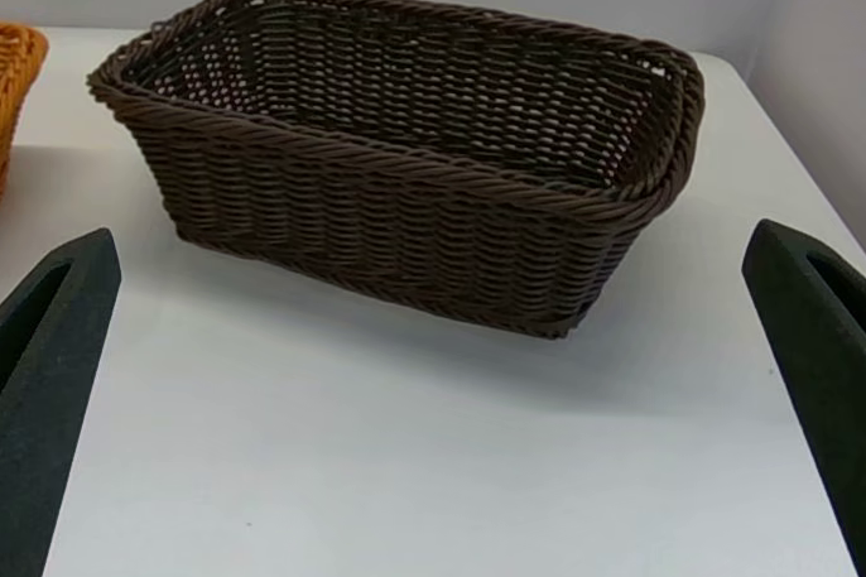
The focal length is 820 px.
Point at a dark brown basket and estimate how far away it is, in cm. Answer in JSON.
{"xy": [434, 206], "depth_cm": 34.7}
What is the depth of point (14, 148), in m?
0.527
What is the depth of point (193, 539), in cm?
30.0
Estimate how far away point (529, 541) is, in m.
0.301
